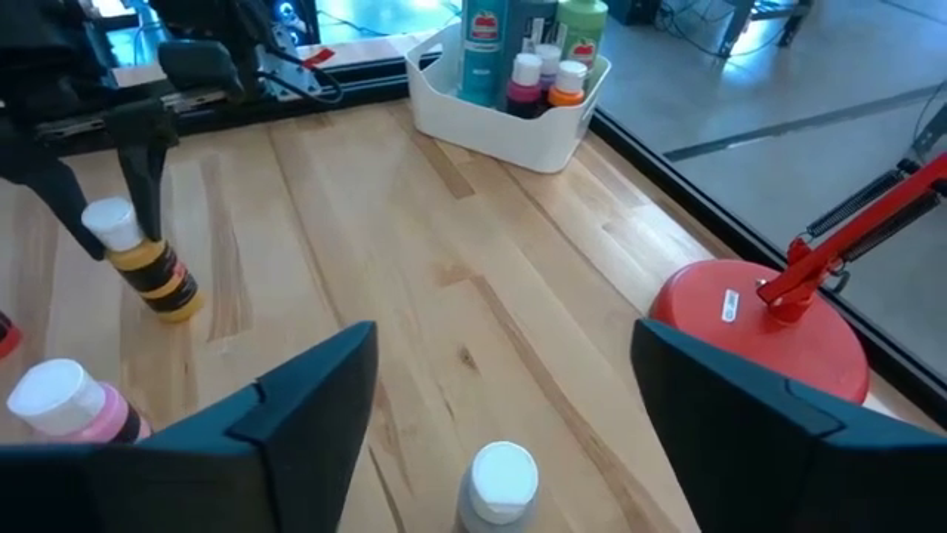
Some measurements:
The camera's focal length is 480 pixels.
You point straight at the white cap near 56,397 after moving 183 millimetres to the left and 67 millimetres down.
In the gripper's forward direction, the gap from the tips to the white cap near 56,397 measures 70 millimetres.
